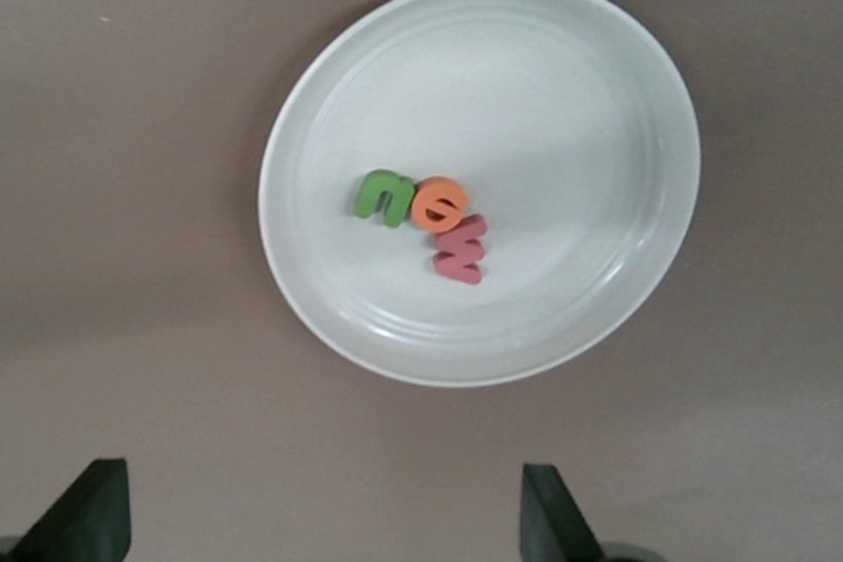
Give the along-axis distance from the fingertip plane to the beige plate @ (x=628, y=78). Use centimetres. -> 13.5 cm
How far is the beige plate laterally from where the fingertips are (centimetres)? -> Right 12.1 cm
In the camera on the hand, the beige plate is how much up or down from the gripper center line (centimetres)? -> Up 11.2 cm
